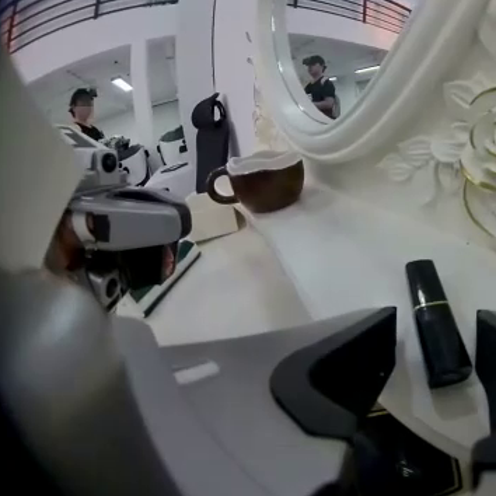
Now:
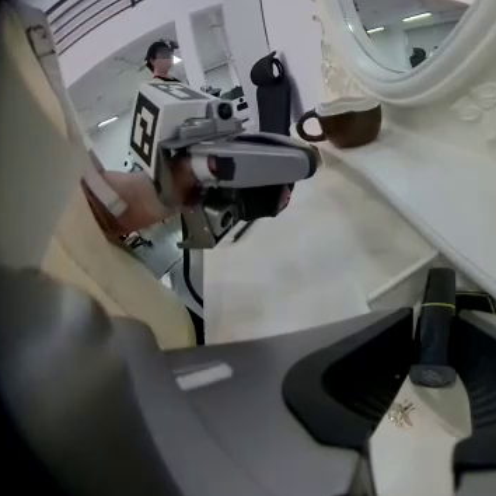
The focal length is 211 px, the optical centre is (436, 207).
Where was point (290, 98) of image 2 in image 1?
[228, 146]
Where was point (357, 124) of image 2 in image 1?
[274, 184]
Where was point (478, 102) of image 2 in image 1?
[407, 160]
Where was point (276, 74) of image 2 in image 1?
[217, 118]
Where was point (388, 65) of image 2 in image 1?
[315, 114]
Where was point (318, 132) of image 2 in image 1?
[230, 192]
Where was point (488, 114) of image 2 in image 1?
[419, 173]
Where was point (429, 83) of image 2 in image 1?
[352, 136]
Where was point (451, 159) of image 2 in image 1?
[380, 227]
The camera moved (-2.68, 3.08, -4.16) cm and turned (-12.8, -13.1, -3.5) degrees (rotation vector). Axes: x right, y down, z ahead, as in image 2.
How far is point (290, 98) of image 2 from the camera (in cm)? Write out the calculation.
Match in image 1: (228, 146)
Lens distortion: too large to triangulate
Depth by eye ≈ 85.6 cm
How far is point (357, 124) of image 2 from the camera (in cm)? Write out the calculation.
Match in image 1: (274, 184)
Lens distortion: too large to triangulate
Depth by eye ≈ 28.4 cm
